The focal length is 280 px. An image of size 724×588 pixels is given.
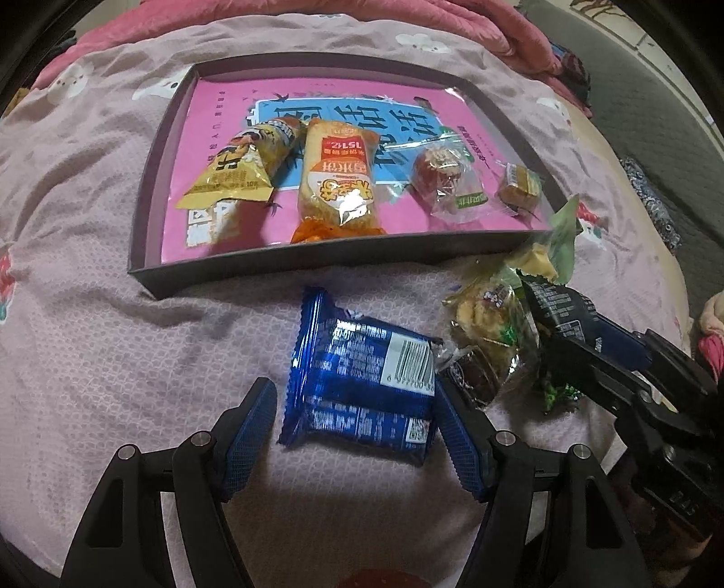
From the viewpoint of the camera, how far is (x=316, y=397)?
4.05 inches

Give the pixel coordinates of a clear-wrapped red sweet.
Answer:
[446, 174]

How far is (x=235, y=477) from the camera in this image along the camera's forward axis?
2.60 inches

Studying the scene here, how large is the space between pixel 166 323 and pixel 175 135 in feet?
0.443

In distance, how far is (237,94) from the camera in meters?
0.171

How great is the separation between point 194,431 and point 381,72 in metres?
0.334

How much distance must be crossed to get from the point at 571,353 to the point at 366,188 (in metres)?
0.120

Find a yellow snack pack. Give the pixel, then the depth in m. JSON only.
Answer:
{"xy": [239, 172], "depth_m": 0.096}

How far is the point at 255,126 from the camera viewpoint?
0.373ft

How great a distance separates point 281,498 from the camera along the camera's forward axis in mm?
96

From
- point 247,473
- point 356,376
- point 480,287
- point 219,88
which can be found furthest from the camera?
point 219,88

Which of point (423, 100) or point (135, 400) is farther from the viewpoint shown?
point (423, 100)

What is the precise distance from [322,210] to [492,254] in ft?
0.369

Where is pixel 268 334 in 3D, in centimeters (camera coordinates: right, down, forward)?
(-3.8, 1.1, 11.6)

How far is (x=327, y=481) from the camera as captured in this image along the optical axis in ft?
0.340

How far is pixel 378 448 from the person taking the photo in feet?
0.373

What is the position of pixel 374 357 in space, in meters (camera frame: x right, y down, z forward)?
(0.007, 0.019, 0.110)

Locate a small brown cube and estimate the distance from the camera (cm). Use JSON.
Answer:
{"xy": [520, 187], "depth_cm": 17.0}

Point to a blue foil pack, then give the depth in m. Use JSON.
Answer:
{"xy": [362, 385], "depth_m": 0.106}

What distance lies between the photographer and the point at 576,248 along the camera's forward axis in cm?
18.9

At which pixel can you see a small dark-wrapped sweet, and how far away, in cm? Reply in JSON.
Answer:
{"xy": [470, 375], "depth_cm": 12.2}

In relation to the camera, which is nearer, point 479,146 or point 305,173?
point 305,173

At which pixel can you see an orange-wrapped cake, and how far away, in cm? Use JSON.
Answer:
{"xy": [337, 180], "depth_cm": 12.4}
